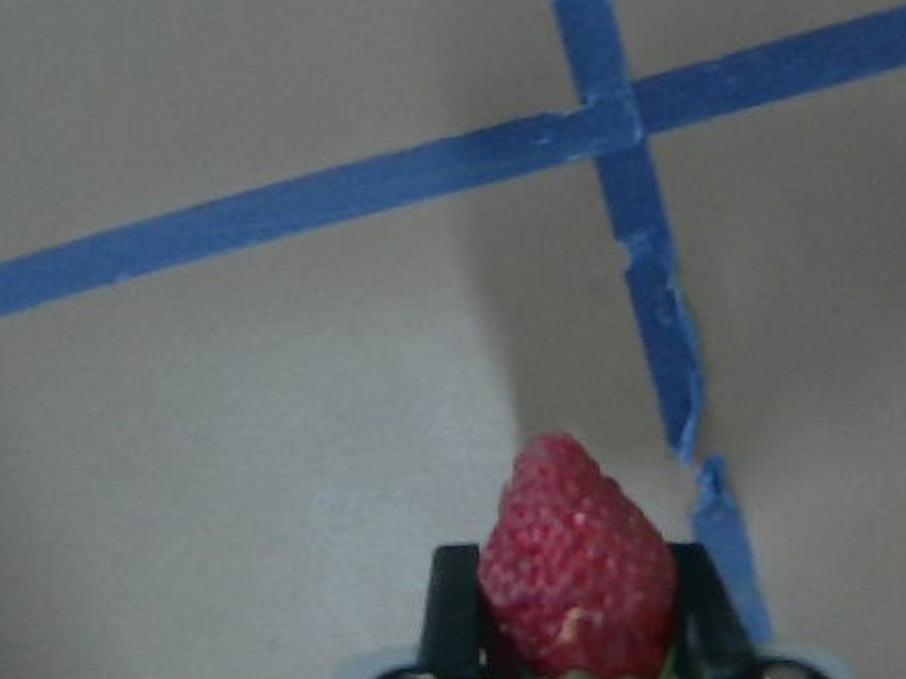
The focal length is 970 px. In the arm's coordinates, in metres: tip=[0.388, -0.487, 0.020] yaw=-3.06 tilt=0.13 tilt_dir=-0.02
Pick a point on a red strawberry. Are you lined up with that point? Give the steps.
Red strawberry: at (577, 580)
Spot straight below the gripper: (570, 604)
Gap right in the picture ≈ 0.003 m
Gap up in the picture ≈ 0.015 m
Picture right, in the arm's axes = (cos(yaw), sin(yaw)) = (cos(-3.06), sin(-3.06)) = (-0.997, -0.082)
Picture up, in the arm's axes = (-sin(yaw), cos(yaw)) = (0.082, -0.997)
Move = gap right × picture right + gap up × picture up = 0.003 × (-0.997, -0.082) + 0.015 × (0.082, -0.997) = (-0.002, -0.015) m
Goal = tip + move = (0.388, -0.487) + (-0.002, -0.015) = (0.386, -0.502) m
Distance to move = √((-0.002)² + (-0.015)²) = 0.015 m
Lined up (within 0.02 m)? 0.015 < 0.02, so yes
